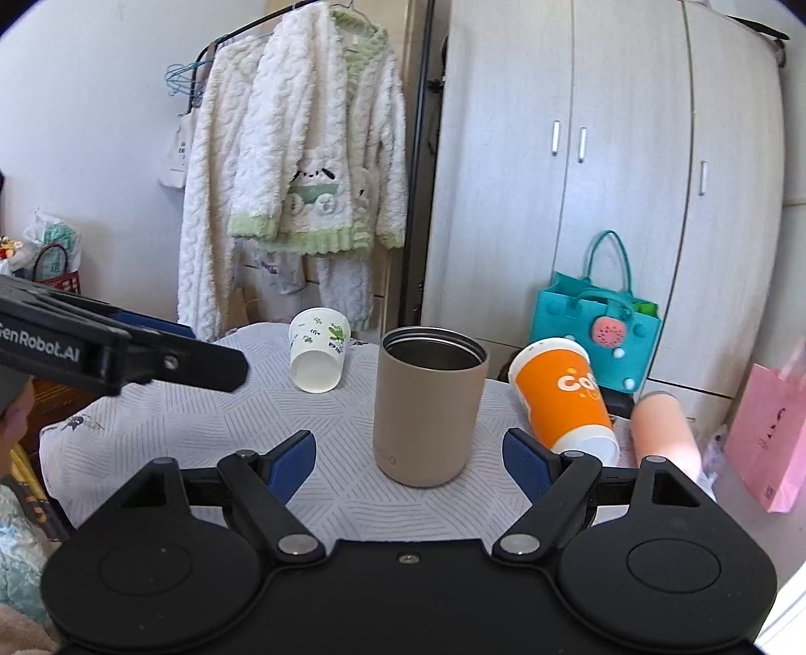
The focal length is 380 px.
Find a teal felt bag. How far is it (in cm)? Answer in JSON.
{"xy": [617, 326], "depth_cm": 71.3}
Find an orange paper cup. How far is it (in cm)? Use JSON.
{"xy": [552, 378], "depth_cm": 31.4}
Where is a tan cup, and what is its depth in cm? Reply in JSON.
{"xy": [446, 390], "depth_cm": 22.6}
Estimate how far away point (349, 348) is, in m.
0.467
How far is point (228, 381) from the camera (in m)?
0.134
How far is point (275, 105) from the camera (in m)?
0.598
